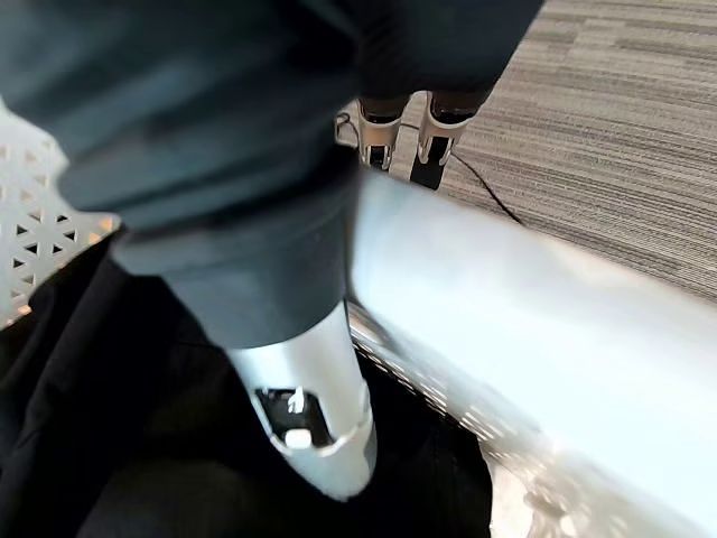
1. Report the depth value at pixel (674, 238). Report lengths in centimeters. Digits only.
54.0
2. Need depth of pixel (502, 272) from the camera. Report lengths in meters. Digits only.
0.064
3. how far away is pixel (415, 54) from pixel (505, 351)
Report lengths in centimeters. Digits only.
6.0
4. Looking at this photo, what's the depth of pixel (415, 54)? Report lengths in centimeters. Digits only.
7.0
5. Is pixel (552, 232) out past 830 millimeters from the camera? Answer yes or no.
no
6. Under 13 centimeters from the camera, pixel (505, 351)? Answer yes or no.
yes
